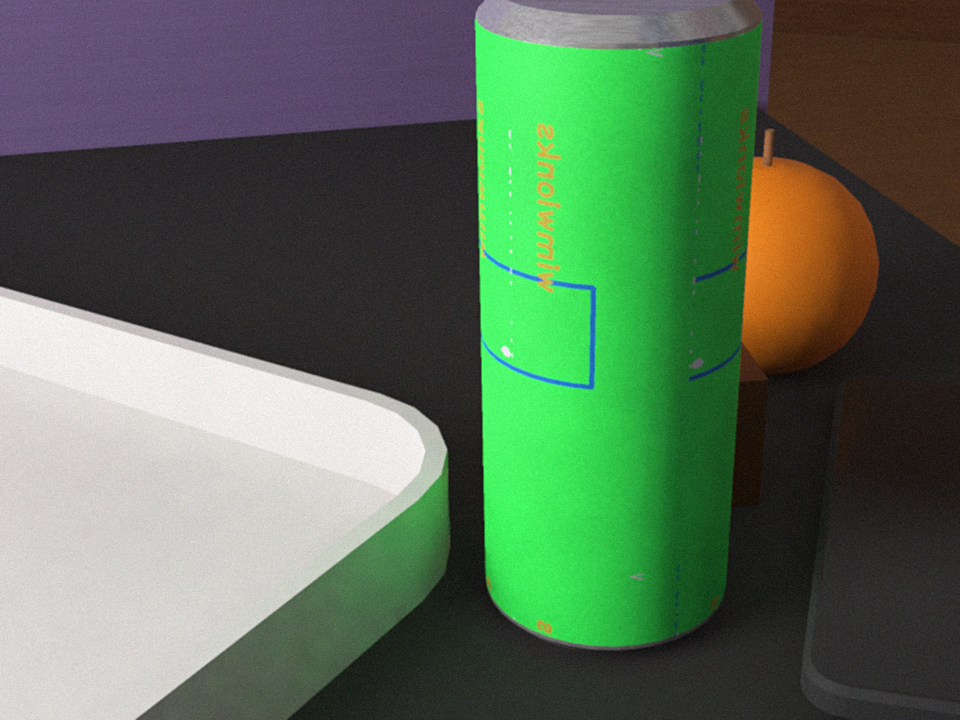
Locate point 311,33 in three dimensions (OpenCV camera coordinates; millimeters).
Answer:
(-74, -143, 644)

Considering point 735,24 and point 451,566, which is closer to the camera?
point 735,24

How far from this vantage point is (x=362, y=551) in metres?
0.302

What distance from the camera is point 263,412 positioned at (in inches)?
15.01

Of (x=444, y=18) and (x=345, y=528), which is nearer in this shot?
(x=345, y=528)

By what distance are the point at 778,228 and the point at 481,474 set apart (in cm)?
10.4

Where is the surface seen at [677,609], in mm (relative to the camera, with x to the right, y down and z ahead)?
(41, 52, 303)

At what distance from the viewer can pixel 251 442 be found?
15.28 inches

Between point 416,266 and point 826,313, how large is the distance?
16.3cm

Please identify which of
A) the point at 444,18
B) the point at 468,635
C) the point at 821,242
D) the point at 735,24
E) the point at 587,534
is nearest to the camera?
the point at 735,24

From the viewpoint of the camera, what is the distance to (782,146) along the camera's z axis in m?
0.630

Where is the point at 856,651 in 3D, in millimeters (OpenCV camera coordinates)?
(76, 59, 295)

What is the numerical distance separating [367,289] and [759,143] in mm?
224

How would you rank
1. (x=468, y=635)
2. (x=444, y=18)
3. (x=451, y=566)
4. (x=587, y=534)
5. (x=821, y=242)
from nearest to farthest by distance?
(x=587, y=534) → (x=468, y=635) → (x=451, y=566) → (x=821, y=242) → (x=444, y=18)

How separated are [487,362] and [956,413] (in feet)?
0.506

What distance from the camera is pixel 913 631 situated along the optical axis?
30.1 cm

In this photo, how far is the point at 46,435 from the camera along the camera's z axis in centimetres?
39.6

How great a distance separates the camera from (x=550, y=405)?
0.283 meters

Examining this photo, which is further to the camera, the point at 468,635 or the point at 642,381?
the point at 468,635

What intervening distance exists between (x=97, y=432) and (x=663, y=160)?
0.201 m

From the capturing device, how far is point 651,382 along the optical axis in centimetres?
27.8

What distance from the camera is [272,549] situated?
342 millimetres

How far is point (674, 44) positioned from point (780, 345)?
166 mm
